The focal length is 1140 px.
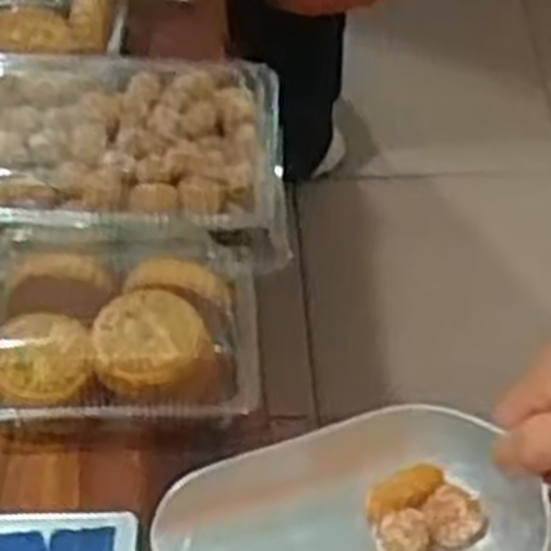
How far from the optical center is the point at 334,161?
1677 millimetres

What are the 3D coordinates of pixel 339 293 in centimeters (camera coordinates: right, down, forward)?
(8.8, 2.7, 161.9)

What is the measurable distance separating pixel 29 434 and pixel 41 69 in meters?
0.242

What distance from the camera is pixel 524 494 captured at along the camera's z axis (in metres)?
0.486

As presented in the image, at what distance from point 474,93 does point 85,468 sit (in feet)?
3.845

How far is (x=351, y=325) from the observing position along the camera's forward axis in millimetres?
1607

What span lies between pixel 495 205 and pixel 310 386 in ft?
1.267

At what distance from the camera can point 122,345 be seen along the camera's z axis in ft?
2.226

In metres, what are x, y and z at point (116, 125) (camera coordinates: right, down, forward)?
(-0.102, -0.095, 0.739)

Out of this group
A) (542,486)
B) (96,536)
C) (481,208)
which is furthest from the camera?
(481,208)

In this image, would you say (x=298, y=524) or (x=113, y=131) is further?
(x=113, y=131)

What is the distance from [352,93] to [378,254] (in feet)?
0.767

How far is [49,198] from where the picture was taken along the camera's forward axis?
2.338 ft

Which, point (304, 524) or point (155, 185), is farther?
point (155, 185)

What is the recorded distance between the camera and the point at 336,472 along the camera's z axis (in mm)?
499

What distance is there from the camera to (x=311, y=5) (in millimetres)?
1351

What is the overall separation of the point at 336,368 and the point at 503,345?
0.245 m

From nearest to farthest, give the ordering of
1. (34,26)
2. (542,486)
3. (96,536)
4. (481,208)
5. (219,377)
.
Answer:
(542,486) < (96,536) < (219,377) < (34,26) < (481,208)

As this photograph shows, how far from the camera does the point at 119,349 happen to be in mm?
673

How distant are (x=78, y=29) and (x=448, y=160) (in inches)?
36.66

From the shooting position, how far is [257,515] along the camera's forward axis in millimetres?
487

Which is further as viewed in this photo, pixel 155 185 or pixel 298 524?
pixel 155 185

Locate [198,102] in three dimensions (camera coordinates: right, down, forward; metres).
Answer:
(-0.051, -0.111, 0.757)
